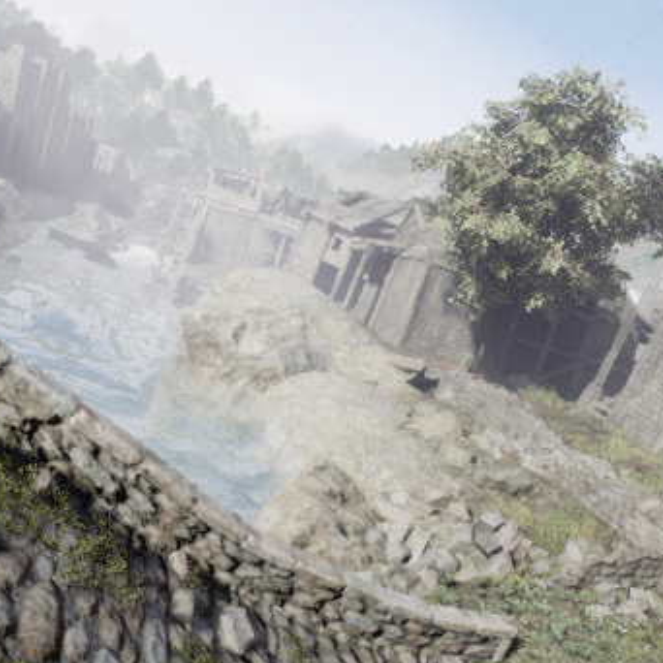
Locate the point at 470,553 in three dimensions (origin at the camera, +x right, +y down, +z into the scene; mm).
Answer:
(2589, 4146, 10964)

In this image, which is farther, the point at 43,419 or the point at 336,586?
the point at 336,586

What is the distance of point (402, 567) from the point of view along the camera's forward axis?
1026 cm

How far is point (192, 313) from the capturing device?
63.6 ft

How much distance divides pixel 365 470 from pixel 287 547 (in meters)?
6.20

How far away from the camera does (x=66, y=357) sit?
70.9ft

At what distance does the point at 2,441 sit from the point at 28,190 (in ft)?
239

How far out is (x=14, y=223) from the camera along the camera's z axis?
3841 cm

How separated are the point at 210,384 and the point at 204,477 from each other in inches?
146

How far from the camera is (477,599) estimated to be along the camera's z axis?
9720 mm

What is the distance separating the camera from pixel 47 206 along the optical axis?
6745 cm

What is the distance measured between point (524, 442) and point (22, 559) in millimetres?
14279

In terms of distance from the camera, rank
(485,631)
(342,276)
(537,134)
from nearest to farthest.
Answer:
(485,631), (537,134), (342,276)

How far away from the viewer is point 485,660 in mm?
8049

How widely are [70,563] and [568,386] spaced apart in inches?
1298

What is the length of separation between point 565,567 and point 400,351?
22.2 metres

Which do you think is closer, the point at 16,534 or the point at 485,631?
the point at 16,534

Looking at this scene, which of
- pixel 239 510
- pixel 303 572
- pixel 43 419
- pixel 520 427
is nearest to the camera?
pixel 43 419

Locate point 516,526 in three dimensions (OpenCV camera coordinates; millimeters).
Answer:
(3534, 3724, 11208)

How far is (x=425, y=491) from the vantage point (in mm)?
12855

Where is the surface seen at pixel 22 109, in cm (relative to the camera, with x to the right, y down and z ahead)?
(-3315, -2346, 7339)

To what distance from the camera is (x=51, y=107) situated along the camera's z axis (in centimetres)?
7928
